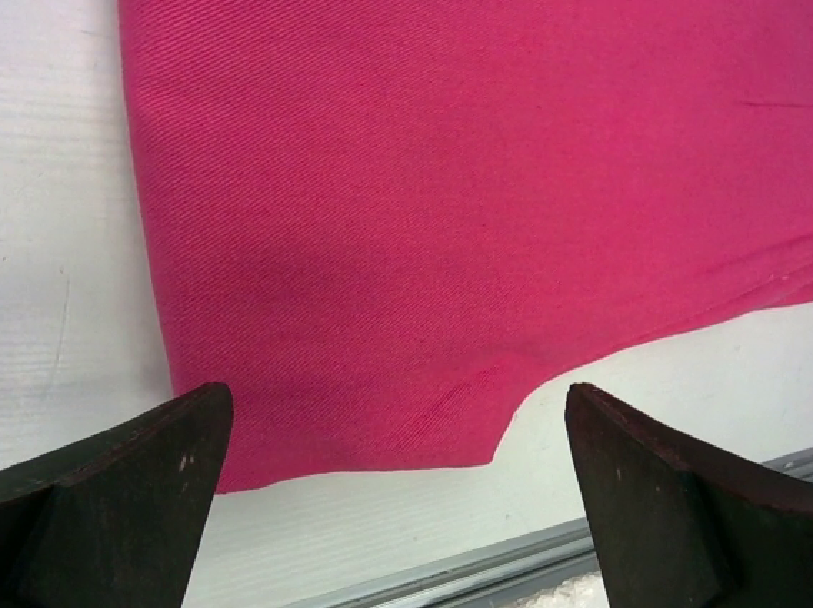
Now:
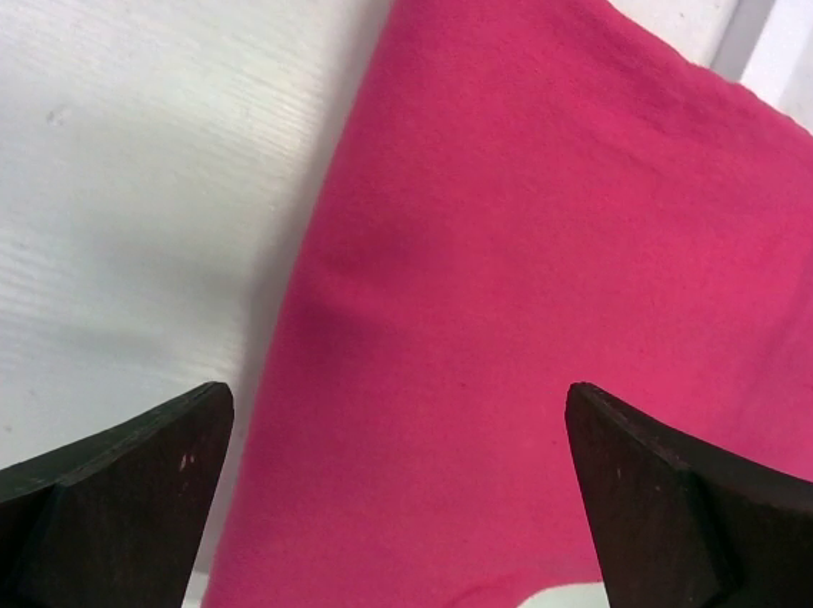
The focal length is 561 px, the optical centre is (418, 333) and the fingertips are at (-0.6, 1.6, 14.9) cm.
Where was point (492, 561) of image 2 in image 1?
[463, 357]
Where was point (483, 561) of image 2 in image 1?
[454, 358]
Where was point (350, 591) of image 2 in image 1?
[319, 411]
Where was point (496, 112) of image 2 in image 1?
out of view
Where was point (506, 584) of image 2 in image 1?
[489, 378]
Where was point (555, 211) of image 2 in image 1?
out of view
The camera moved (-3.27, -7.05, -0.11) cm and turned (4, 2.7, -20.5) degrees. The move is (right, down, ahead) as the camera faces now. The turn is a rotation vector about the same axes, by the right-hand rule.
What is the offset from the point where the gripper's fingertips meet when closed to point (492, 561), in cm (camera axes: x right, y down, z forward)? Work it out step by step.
Match in image 1: (463, 357)
Lens distortion: small
With the camera's turn undone = (463, 357) rotated by (-4, -2.7, 20.5) degrees = (419, 405)
Disparity in y = 405 - 561 = -156 px
Pixels from centre = 405 - 333 = 72 px
Depth = (focal length * move down - pixels from centre * move ahead) / disparity = (561 * (-7.05) - 72 * (-0.11)) / (-156) = (-3955.05 - (-7.92)) / (-156) = -3947.13 / (-156) = 25.3 cm
Right of the camera = (x - centre x) * depth / focal length = (492 - 418) * 25.3 / 561 = 3.3 cm
Down from the camera = (y - centre y) * depth / focal length = (561 - 333) * 25.3 / 561 = 10.3 cm
Offset = (right, down, depth) - fingertips = (3.3, 10.3, 25.3) - (-0.6, 1.6, 14.9) = (3.9, 8.7, 10.4) cm
Between the fingers? no
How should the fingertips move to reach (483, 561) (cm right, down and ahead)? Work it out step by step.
Match in image 1: (454, 358)
Lens distortion: small
With the camera's turn undone = (454, 358) rotated by (-4, -2.7, 20.5) degrees = (410, 403)
Disparity in y = 403 - 561 = -158 px
Pixels from centre = 403 - 333 = 70 px
Depth = (focal length * move down - pixels from centre * move ahead) / disparity = (561 * (-7.05) - 70 * (-0.11)) / (-158) = (-3955.05 - (-7.7)) / (-158) = -3947.35 / (-158) = 25.0 cm
Right of the camera = (x - centre x) * depth / focal length = (483 - 418) * 25.0 / 561 = 2.9 cm
Down from the camera = (y - centre y) * depth / focal length = (561 - 333) * 25.0 / 561 = 10.2 cm
Offset = (right, down, depth) - fingertips = (2.9, 10.2, 25.0) - (-0.6, 1.6, 14.9) = (3.5, 8.6, 10.1) cm
Between the fingers? no
